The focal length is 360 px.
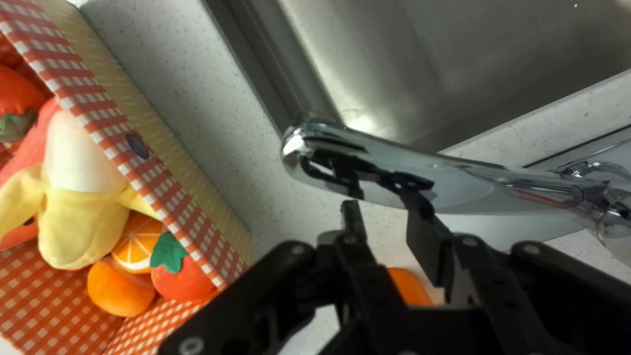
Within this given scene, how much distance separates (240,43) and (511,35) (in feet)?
0.904

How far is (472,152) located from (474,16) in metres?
0.187

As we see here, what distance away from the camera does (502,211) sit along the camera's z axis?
0.576 ft

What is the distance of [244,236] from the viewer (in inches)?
11.73

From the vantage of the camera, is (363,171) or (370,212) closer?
(363,171)

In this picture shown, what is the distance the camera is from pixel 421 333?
3.10 inches

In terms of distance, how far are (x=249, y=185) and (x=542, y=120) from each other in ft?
0.746

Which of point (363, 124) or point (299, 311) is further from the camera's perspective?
point (363, 124)

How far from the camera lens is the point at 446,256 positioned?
5.11 inches

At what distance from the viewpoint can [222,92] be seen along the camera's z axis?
0.277 meters

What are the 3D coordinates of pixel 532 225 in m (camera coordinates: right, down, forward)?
(0.167, 0.037, 0.280)

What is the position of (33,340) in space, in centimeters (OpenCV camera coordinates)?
(-21.3, 12.2, 27.2)

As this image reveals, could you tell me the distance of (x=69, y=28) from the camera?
0.230m

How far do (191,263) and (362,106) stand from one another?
0.263m

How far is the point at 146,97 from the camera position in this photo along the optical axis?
0.937ft

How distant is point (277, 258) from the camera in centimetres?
11.5

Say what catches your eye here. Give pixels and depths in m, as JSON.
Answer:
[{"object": "spout", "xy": [453, 179], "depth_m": 0.151}]

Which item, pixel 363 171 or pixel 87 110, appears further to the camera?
pixel 87 110
